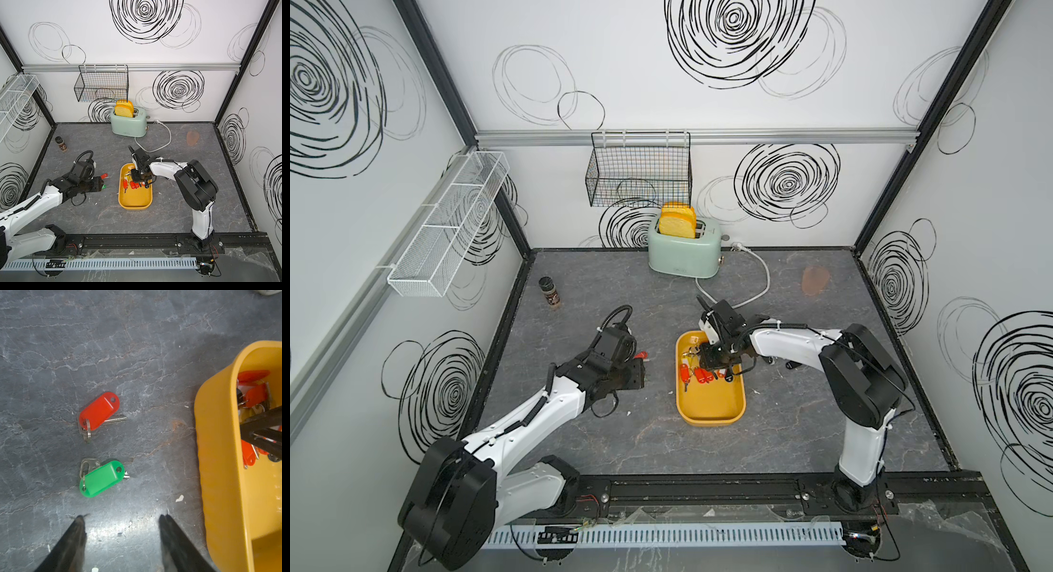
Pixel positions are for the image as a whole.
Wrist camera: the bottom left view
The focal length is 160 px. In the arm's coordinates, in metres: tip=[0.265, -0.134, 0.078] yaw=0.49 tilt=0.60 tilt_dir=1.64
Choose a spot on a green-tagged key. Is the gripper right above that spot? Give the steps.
Green-tagged key: pixel (102, 478)
Spot straight below the gripper: (104, 490)
Offset right in the image ~ -0.003 m
Offset up in the image ~ 0.012 m
Image right, in the arm's axes = (cos(yaw), sin(yaw)) = (cos(0.49), sin(0.49)) = (0.882, 0.471)
Image up, in the arm's axes = (-sin(yaw), cos(yaw)) = (-0.471, 0.882)
Move = offset right * image right + offset up * image up = -0.003 * (0.882, 0.471) + 0.012 * (-0.471, 0.882) = (-0.008, 0.009) m
New position = tip + move = (0.265, -0.134) + (-0.008, 0.009) = (0.257, -0.125) m
Length of the move = sqrt((-0.008)**2 + 0.009**2) = 0.012 m
Lined up (within 0.02 m)? 0.012 < 0.02, so yes
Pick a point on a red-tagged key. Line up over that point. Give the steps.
Red-tagged key: pixel (100, 410)
Spot straight below the gripper: (104, 490)
Offset right in the image ~ -0.005 m
Offset up in the image ~ 0.078 m
Image right, in the arm's axes = (cos(yaw), sin(yaw)) = (cos(0.49), sin(0.49)) = (0.882, 0.471)
Image up, in the arm's axes = (-sin(yaw), cos(yaw)) = (-0.471, 0.882)
Move = offset right * image right + offset up * image up = -0.005 * (0.882, 0.471) + 0.078 * (-0.471, 0.882) = (-0.041, 0.066) m
New position = tip + move = (0.265, -0.134) + (-0.041, 0.066) = (0.224, -0.068) m
Length of the move = sqrt((-0.041)**2 + 0.066**2) = 0.078 m
Lined up to begin with (within 0.02 m)? 0.078 >= 0.02, so no
